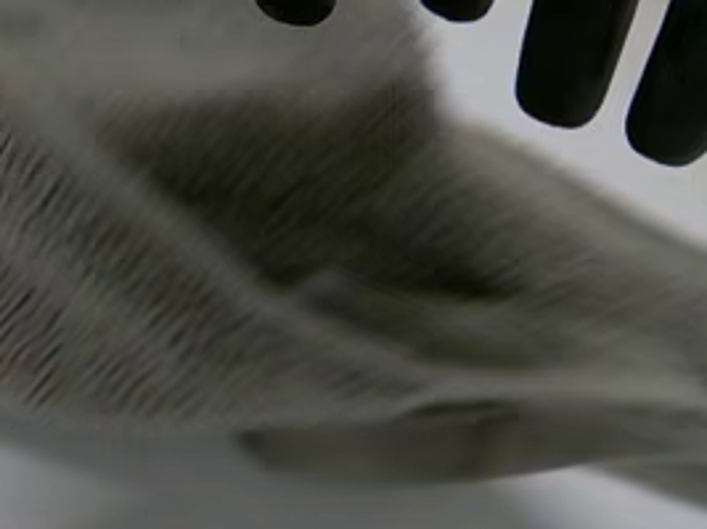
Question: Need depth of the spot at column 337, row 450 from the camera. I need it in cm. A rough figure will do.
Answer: Estimated at 37 cm.

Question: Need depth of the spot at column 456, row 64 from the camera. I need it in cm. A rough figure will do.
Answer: Estimated at 52 cm.

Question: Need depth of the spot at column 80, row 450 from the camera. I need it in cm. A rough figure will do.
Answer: Estimated at 33 cm.

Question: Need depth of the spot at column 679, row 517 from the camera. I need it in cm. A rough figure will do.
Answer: Estimated at 42 cm.

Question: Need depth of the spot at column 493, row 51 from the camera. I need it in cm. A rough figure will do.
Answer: Estimated at 53 cm.

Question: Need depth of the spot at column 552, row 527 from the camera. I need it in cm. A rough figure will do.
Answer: Estimated at 39 cm.

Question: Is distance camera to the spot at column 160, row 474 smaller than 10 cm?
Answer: Nope.

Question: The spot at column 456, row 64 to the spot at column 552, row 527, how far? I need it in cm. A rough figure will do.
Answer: Around 23 cm.

